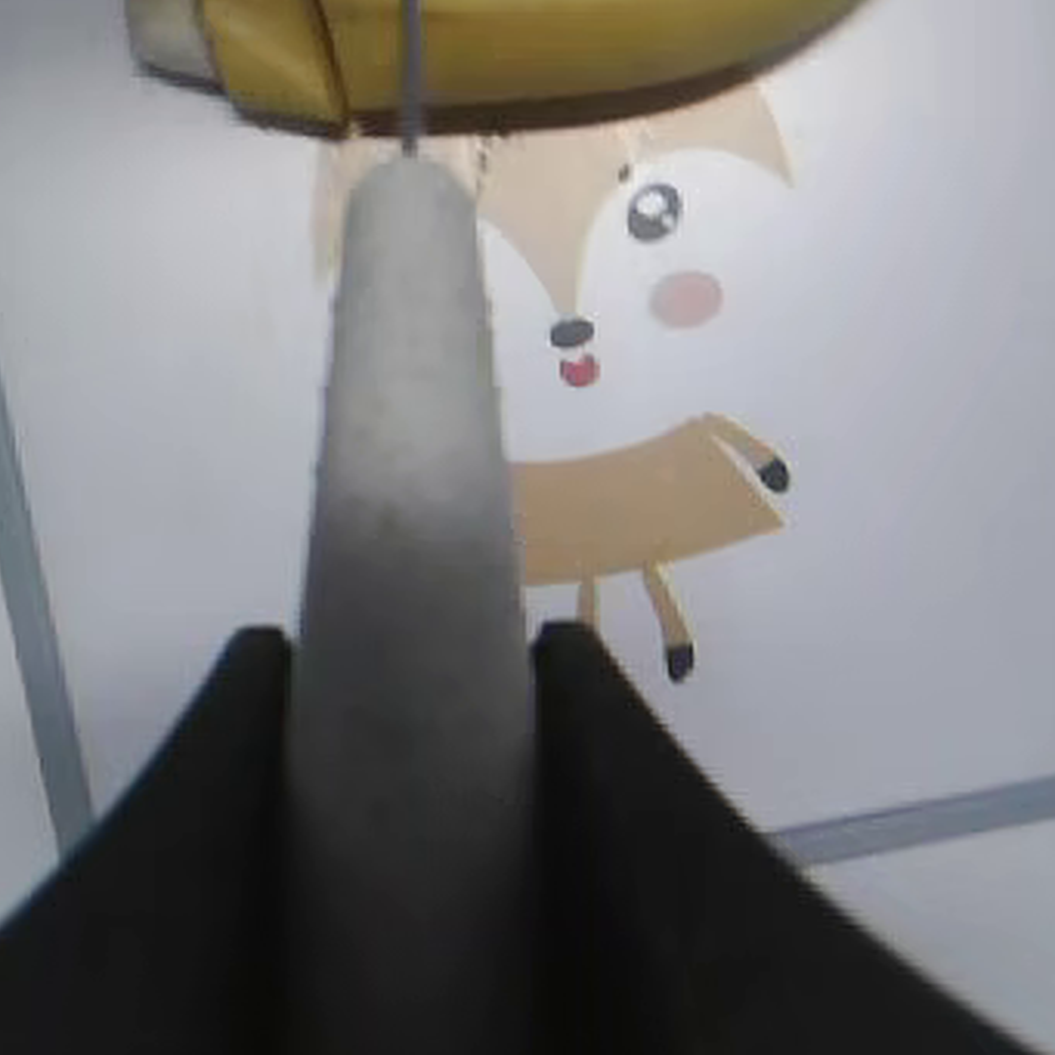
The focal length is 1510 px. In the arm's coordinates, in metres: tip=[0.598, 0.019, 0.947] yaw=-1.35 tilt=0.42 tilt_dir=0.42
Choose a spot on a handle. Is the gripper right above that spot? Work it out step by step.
Handle: pixel (422, 549)
Spot straight below the gripper: (418, 745)
Error right in the picture ≈ 0.001 m
Error up in the picture ≈ 0.017 m
Picture right, in the arm's axes = (cos(yaw), sin(yaw)) = (cos(-1.35), sin(-1.35)) = (0.219, -0.976)
Picture up, in the arm's axes = (-sin(yaw), cos(yaw)) = (0.976, 0.219)
Move = error right * picture right + error up * picture up = 0.001 * (0.219, -0.976) + 0.017 * (0.976, 0.219) = (0.017, 0.003) m
Goal = tip + move = (0.598, 0.019) + (0.017, 0.003) = (0.615, 0.022) m
Length of the move = sqrt(0.017^2 + 0.003^2) = 0.017 m
Lined up (within 0.02 m)? 0.017 < 0.02, so yes
